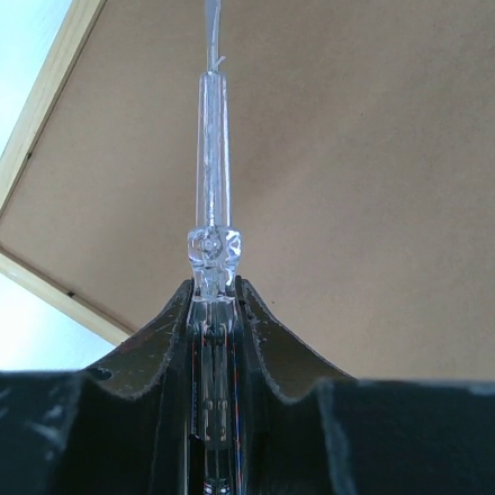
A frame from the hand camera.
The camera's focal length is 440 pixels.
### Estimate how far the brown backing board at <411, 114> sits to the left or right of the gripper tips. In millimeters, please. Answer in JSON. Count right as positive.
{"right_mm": 116}

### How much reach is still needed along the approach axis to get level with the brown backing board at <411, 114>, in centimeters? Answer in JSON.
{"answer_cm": 14.7}

